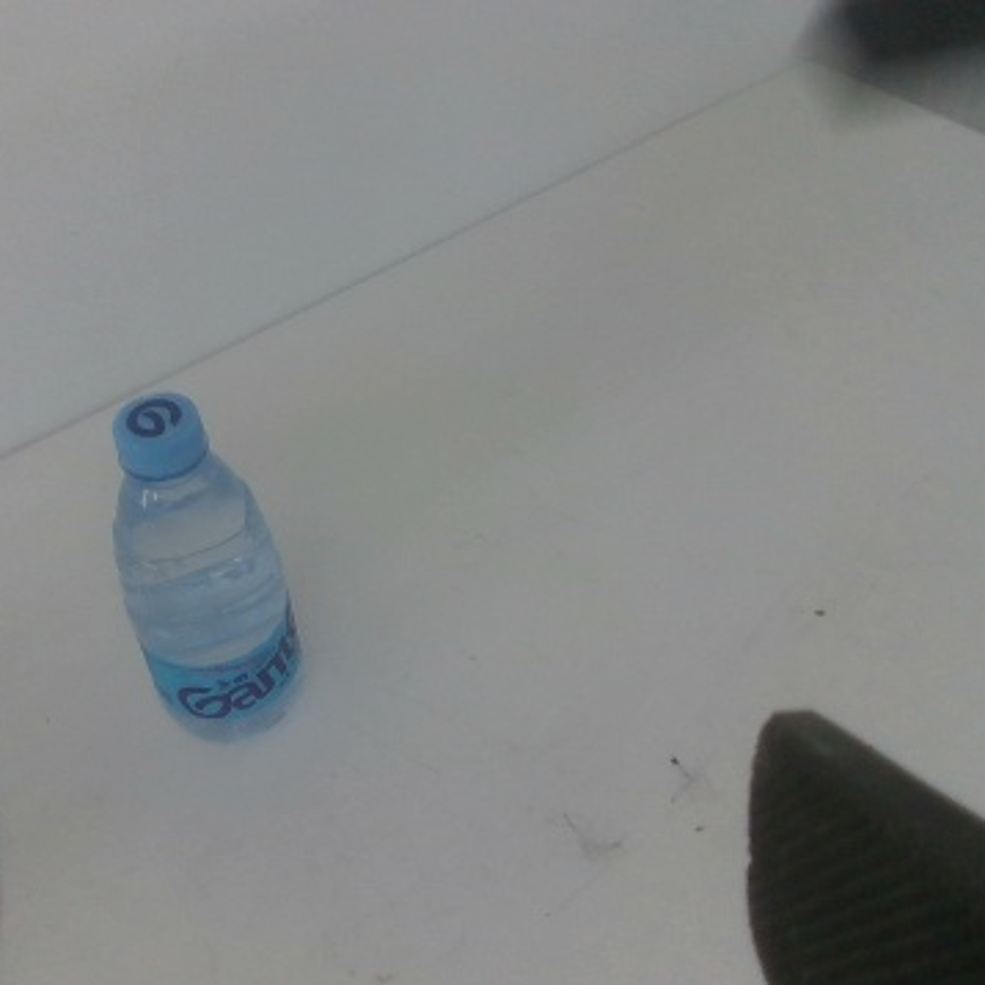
In this image, the bottle near (202,568) sits on the gripper's left.
The forward offset of the bottle near (202,568) from the gripper's fingertips along the gripper's axis is 316 mm.
